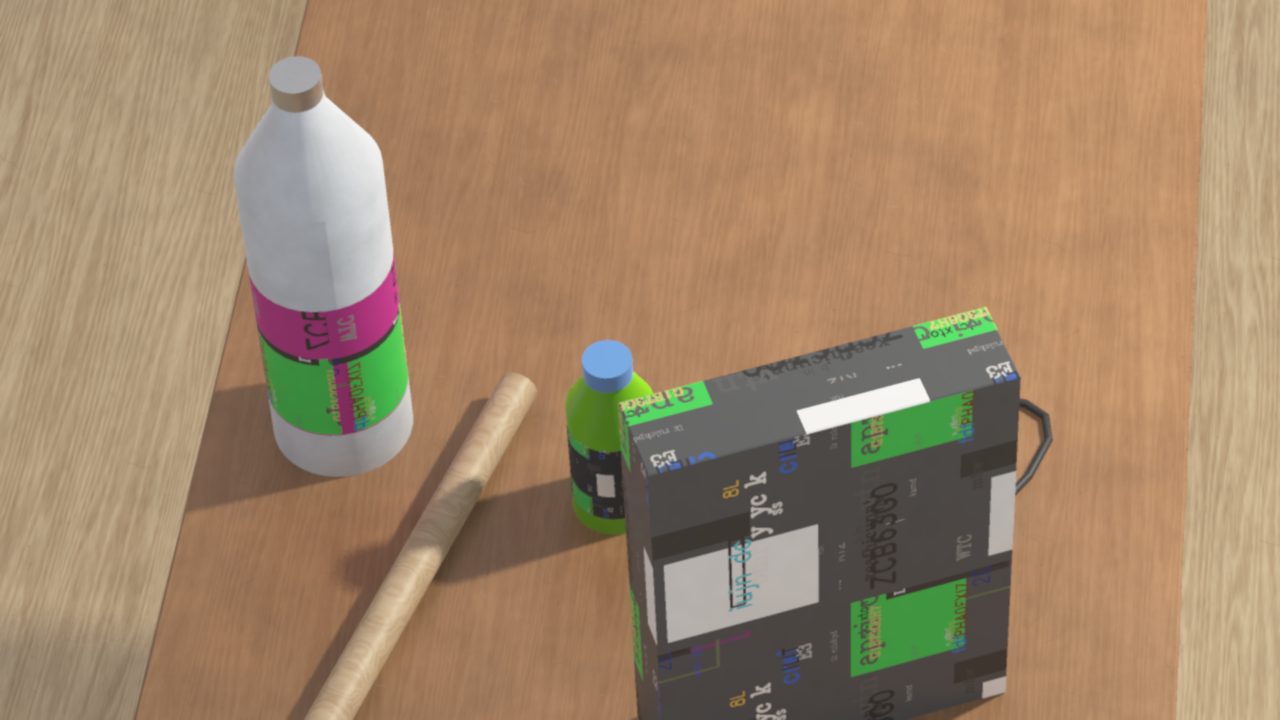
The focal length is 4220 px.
**Along the viewing direction, how far away is the spot at (13, 435)? (Unit: m)**
3.91

**Guess how far the bottle seen at (600, 434) is from the lens. (Unit: m)**
2.52

**What depth does the camera see the box seen at (826, 530) at? (Unit: m)**
2.33

**What depth does the camera see the spot at (212, 350) at? (Unit: m)**
3.97

**Is distance camera to the spot at (766, 371) smaller than 4 metres? Reply YES or NO.**
YES

**Can you tell how far the spot at (272, 535) is from the camera? (Unit: m)**
2.60

**I want to know how far the spot at (1029, 467) is from the camera. (Unit: m)**
2.61

